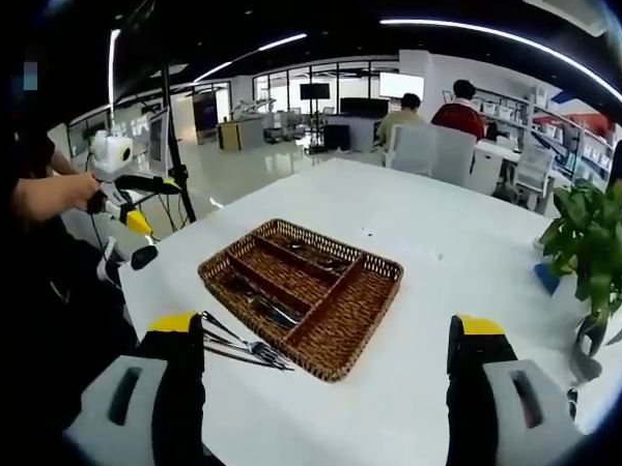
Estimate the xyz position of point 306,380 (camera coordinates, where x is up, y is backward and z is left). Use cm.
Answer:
(-22.4, -27.7, 1.0)

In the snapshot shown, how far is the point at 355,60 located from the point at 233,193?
4.70m

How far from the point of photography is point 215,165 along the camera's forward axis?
13.707ft

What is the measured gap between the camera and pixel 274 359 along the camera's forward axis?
30.6 centimetres

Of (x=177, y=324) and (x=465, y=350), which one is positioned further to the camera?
(x=177, y=324)

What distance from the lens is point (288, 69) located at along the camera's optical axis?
503.1 centimetres

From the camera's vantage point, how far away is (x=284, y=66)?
5021mm

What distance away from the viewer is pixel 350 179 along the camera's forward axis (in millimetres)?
913

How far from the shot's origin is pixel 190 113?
5360mm

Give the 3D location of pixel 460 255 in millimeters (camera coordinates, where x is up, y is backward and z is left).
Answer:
(-67, -494, -406)

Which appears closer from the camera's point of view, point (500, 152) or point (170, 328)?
point (170, 328)

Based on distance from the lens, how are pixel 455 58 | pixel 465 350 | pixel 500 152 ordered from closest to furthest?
pixel 465 350 < pixel 500 152 < pixel 455 58

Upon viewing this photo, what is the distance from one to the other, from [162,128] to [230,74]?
22.516 feet

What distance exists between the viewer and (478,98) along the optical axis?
9.183 ft

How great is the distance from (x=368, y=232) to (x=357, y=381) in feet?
1.33

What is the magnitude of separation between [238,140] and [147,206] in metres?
2.65

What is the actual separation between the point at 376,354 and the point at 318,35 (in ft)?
17.77

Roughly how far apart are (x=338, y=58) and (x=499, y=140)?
4.47 m

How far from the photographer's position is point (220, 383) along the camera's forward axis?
261 millimetres

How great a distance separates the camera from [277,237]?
57.0cm

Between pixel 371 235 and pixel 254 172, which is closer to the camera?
pixel 371 235

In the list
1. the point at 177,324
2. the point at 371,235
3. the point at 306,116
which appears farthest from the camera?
the point at 306,116

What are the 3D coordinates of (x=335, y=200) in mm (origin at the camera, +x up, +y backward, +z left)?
(114, -755, -85)
